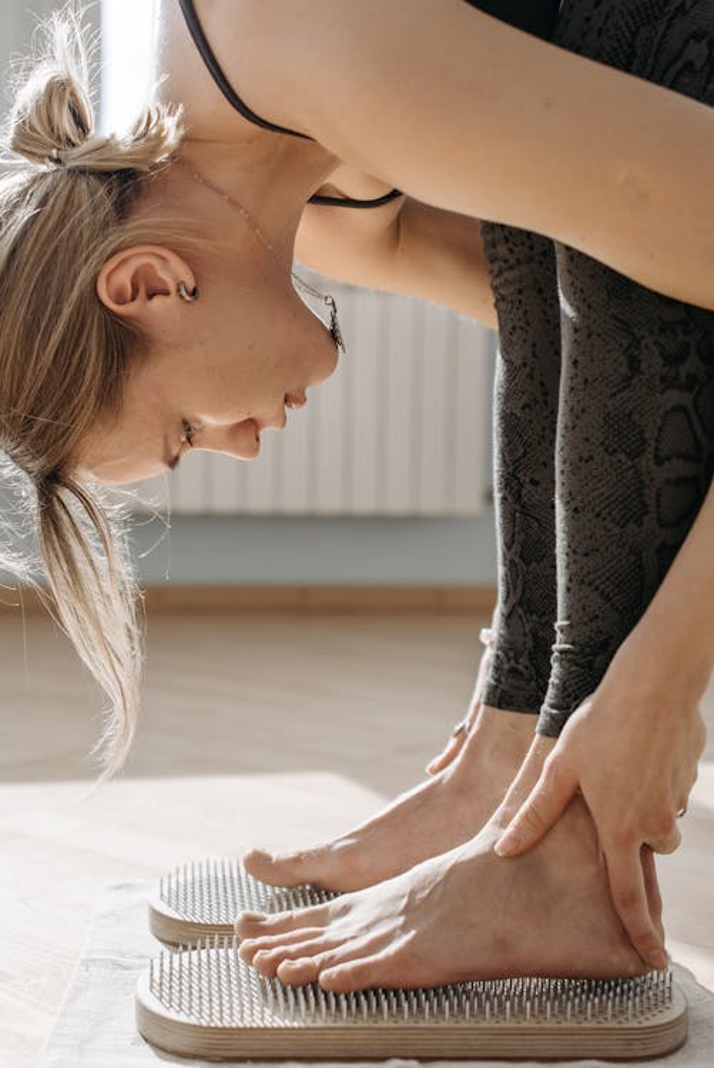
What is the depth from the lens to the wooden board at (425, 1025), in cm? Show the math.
Opposite edges: (134, 1004), (686, 1004)
Real size parallel to the image plane ≈ 31.1 cm
Size in the image = 686 − 134 = 552 px
Focal length ≈ 1390 px
Depth = focal length × real size / size in the image = 1390 × 31.1 / 552 = 78.3 cm
